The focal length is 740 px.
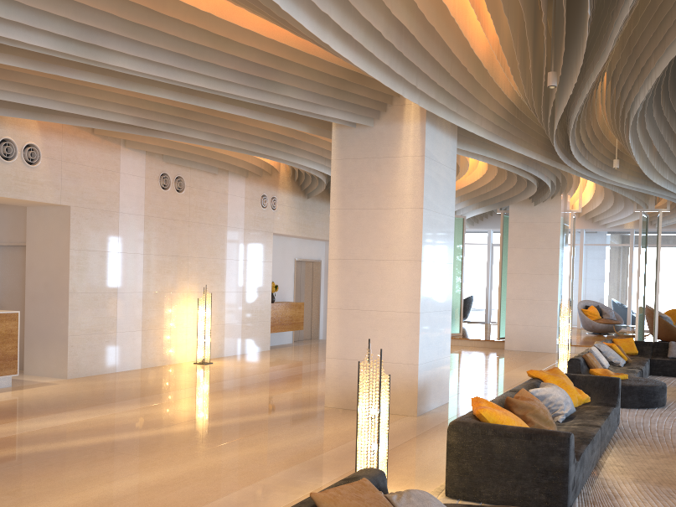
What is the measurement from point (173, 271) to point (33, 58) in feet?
22.0

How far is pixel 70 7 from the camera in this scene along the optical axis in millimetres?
6251

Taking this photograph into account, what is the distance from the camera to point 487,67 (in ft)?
26.3

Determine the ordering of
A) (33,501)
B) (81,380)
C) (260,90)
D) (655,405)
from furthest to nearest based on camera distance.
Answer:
(81,380), (655,405), (260,90), (33,501)

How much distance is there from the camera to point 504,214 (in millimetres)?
18480

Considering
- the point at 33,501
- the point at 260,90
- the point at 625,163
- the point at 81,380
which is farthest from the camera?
the point at 625,163

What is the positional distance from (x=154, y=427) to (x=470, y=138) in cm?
581

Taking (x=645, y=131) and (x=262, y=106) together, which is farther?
(x=645, y=131)

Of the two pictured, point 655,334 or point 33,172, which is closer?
point 33,172

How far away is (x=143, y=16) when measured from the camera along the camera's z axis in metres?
6.57

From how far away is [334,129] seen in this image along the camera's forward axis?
945cm

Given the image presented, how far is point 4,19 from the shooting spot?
6.25 meters

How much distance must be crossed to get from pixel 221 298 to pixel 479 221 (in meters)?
13.2

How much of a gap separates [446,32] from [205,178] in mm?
8237

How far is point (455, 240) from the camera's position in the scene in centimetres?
1956

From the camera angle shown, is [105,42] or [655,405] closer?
[105,42]

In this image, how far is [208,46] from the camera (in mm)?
7098

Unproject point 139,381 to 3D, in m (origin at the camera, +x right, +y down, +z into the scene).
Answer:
(-2.97, 1.93, 11.22)

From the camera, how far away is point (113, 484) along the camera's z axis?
225 inches

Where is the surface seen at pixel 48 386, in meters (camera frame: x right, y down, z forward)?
(-4.05, 1.87, 10.54)

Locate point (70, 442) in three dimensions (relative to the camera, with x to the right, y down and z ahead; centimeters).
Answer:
(-255, 180, 714)

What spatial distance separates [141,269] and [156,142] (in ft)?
7.02

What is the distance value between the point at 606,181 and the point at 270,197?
708 centimetres
